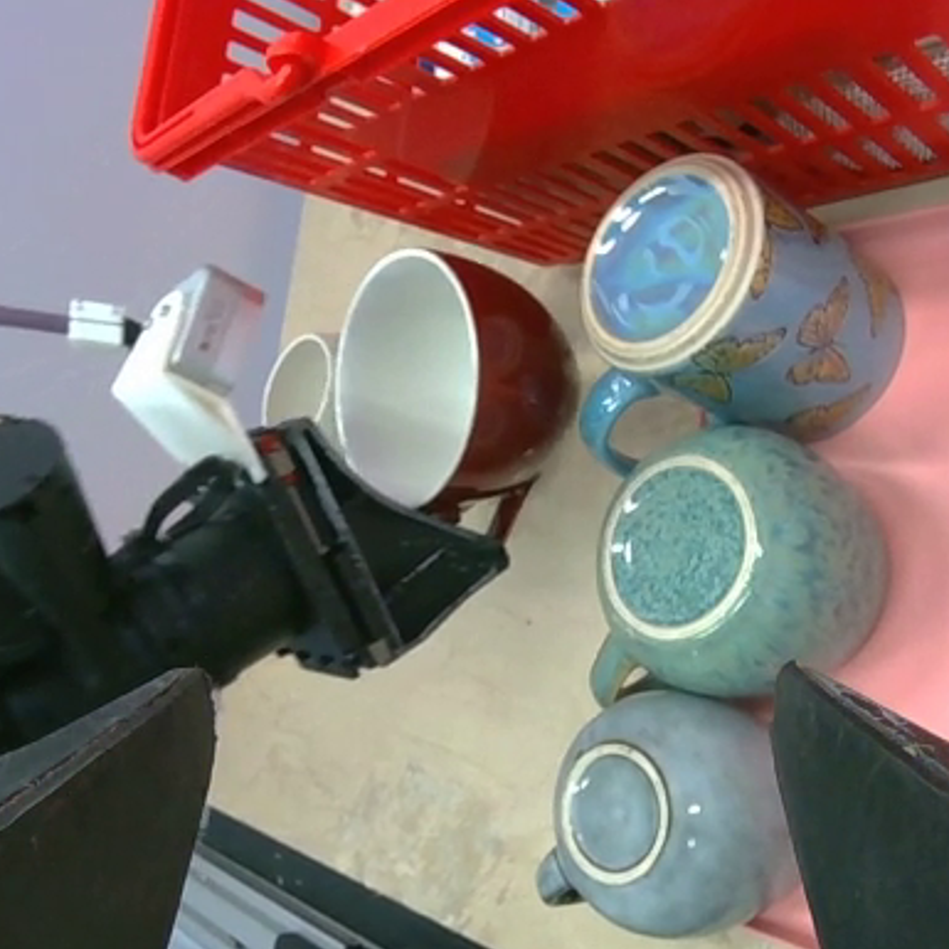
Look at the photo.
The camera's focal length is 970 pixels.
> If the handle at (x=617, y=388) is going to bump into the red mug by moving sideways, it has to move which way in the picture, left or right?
left
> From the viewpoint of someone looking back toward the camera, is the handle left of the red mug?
yes
